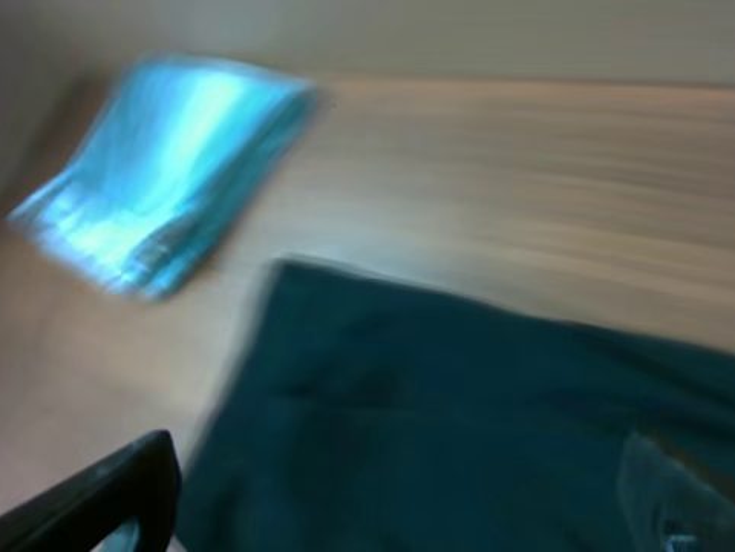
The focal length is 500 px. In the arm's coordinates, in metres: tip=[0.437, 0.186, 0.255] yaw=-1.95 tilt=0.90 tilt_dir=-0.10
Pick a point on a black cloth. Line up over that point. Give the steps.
Black cloth: at (431, 414)
Where the gripper would land: (539, 487)
Offset right in the image ≈ -0.072 m
Offset up in the image ≈ 0.048 m
Image right, in the arm's axes = (cos(yaw), sin(yaw)) = (cos(-1.95), sin(-1.95)) = (-0.370, -0.929)
Image up, in the arm's axes = (-sin(yaw), cos(yaw)) = (0.929, -0.370)
Move = offset right × image right + offset up × image up = -0.072 × (-0.370, -0.929) + 0.048 × (0.929, -0.370) = (0.071, 0.049) m
Target = tip + move = (0.437, 0.186) + (0.071, 0.049) = (0.508, 0.235) m
Length of the move = √(0.071² + 0.049²) = 0.086 m
Lined up to begin with (within 0.02 m)? 0.086 ≥ 0.02, so no
